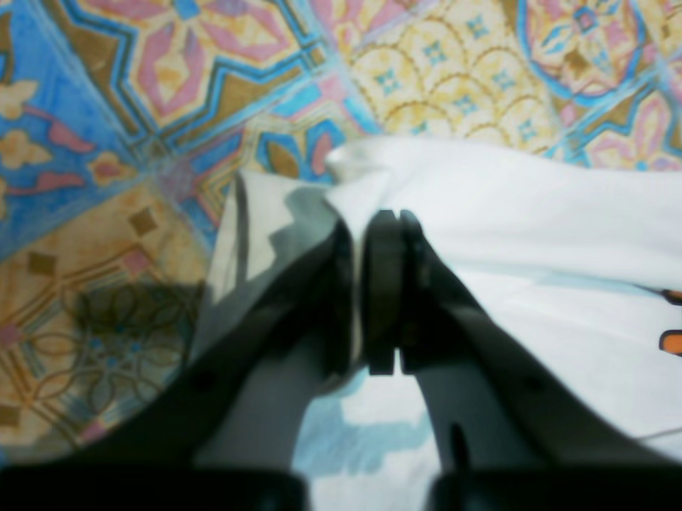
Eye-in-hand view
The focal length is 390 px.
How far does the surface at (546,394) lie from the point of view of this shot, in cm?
5.9 cm.

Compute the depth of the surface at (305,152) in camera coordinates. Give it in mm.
162 mm.

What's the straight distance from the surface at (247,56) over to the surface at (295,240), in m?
0.076 m.

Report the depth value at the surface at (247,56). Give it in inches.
6.2 in.

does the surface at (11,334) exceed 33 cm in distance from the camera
No.

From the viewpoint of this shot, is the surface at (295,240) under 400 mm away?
Yes.

